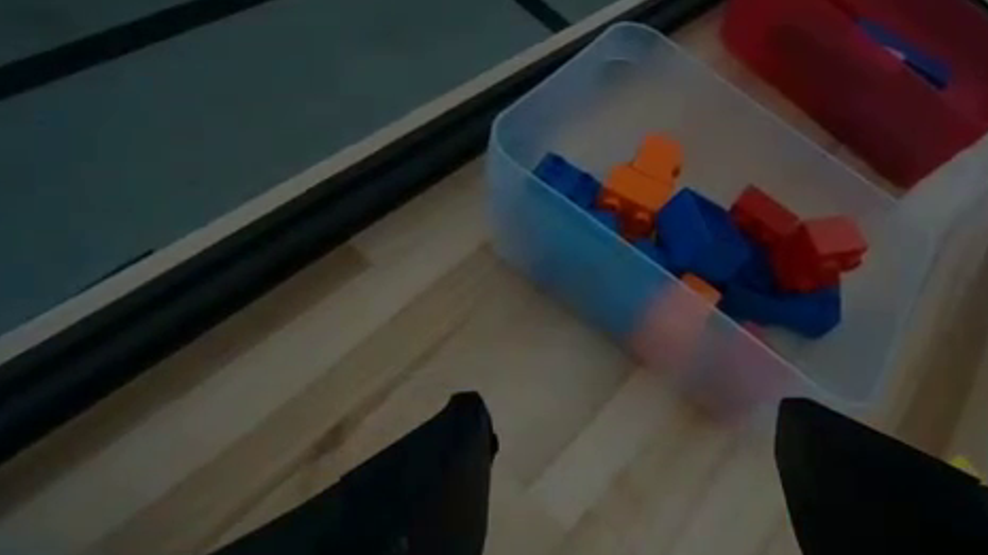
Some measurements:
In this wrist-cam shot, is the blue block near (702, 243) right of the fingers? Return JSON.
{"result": true}
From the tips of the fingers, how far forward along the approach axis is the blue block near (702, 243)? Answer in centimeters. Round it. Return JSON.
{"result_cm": 20}
